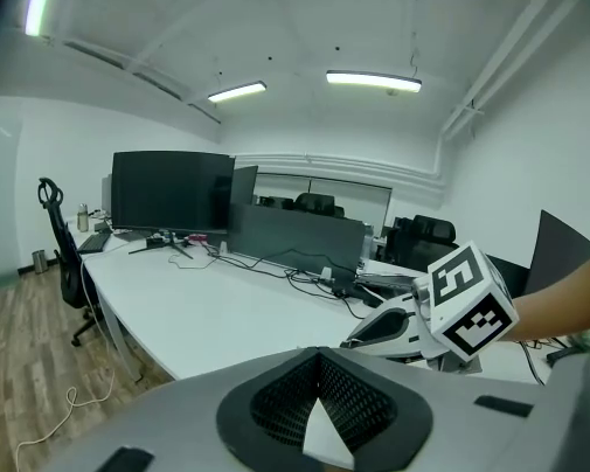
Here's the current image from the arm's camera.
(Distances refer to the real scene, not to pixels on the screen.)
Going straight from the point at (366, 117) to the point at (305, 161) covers 1.46 meters.
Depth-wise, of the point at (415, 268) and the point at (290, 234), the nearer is the point at (290, 234).
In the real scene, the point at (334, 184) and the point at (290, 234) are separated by 3.34 meters, point to point.
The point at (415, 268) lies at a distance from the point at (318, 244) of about 0.95 meters.
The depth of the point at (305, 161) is 3.40 meters.
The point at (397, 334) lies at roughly 0.16 meters from the camera.
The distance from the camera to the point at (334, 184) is 3.77 meters.
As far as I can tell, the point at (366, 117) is 2.97 meters from the camera.
